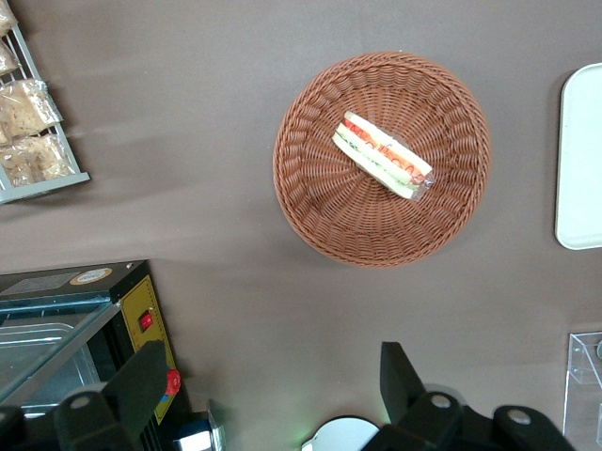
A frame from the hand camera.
How far is the tray at [583, 159] from the basket at [310, 197]?
1) 0.199 m
2) 0.401 m
Answer: 2) 0.401 m
Tell me how far into the scene the basket sits, measured from the camera.
1) 0.841 m
2) 0.558 m
3) 0.370 m
4) 1.268 m
Answer: 2) 0.558 m
What's the basket's width?
1) 0.512 m
2) 0.289 m
Answer: 2) 0.289 m
